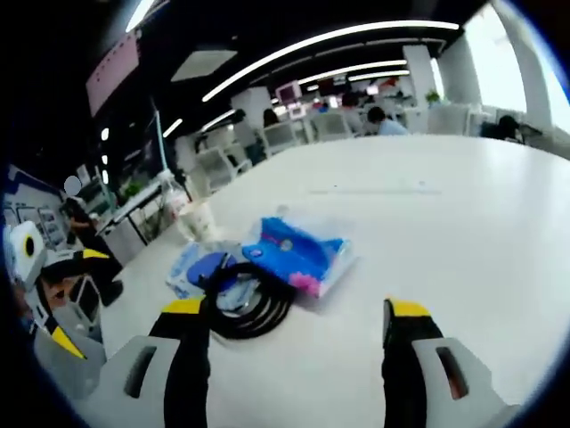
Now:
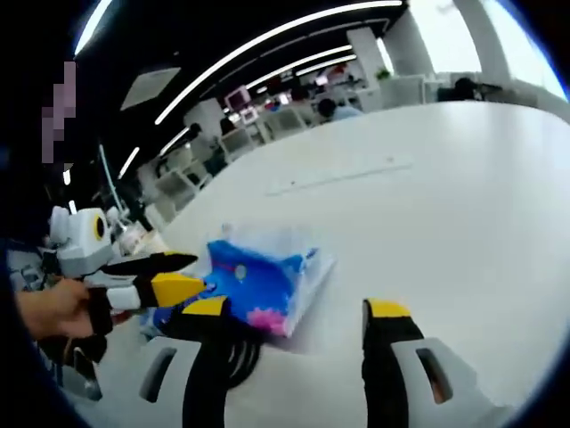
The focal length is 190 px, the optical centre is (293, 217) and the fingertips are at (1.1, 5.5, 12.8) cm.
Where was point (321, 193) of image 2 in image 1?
[359, 199]
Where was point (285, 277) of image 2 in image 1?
[323, 254]
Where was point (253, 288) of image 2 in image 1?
[295, 258]
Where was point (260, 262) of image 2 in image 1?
[305, 240]
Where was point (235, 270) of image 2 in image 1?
[282, 243]
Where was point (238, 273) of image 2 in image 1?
[284, 245]
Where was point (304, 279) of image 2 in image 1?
[340, 258]
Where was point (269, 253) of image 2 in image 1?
[314, 234]
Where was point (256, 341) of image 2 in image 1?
[289, 300]
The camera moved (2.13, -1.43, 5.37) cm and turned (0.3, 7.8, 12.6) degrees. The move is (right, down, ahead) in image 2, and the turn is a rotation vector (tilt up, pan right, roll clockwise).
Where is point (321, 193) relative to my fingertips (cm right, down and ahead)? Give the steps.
Same point in image 1: (359, 199)
Lens distortion: small
With the camera's turn undone = (359, 199) rotated by (-0.3, -7.8, -12.6) degrees = (326, 190)
Parallax in x = 326 - 321 = 5 px, too small to triangulate
Depth ≈ 31.2 cm
Right of the camera = (x - centre x) * depth / focal length = (321 - 293) * 31.2 / 190 = 4.6 cm
Down from the camera = (y - centre y) * depth / focal length = (193 - 217) * 31.2 / 190 = -3.9 cm
Offset = (right, down, depth) - fingertips = (4.6, -3.9, 31.2) - (1.1, 5.5, 12.8) = (3.5, -9.4, 18.4) cm
If I closed now, would that point be between the fingertips? no
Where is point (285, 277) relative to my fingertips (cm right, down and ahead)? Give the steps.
Same point in image 1: (323, 254)
Lens distortion: too large to triangulate
Depth ≈ 15.3 cm
Right of the camera ≈ -0.7 cm
Down from the camera ≈ 5.1 cm
Offset = (right, down, depth) - fingertips = (-0.7, 5.1, 15.3) - (1.1, 5.5, 12.8) = (-1.8, -0.4, 2.5) cm
If I closed now, would that point be between the fingertips? no
